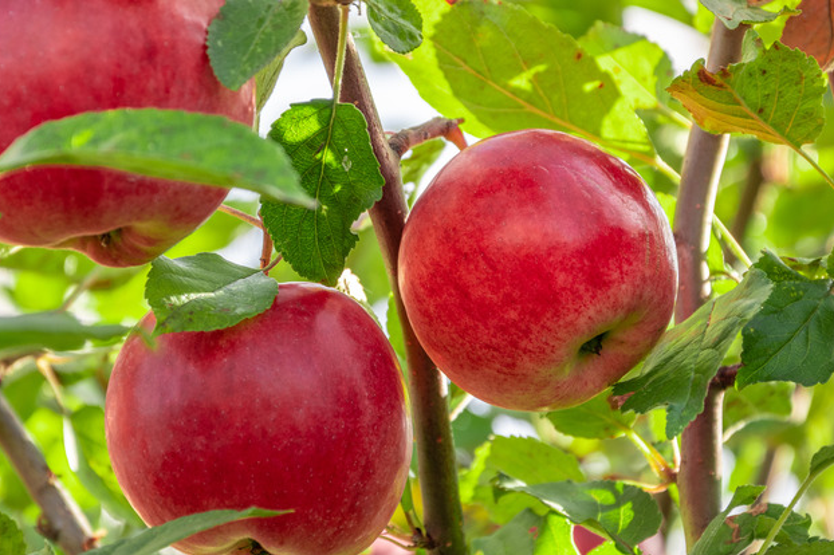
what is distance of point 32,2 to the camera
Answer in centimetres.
35.1

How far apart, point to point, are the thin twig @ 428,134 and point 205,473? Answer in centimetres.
11.8

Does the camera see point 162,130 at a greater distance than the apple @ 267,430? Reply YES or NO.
NO.

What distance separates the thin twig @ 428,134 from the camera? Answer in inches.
17.3

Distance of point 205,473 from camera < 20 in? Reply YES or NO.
YES.

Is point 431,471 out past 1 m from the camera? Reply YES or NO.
NO.

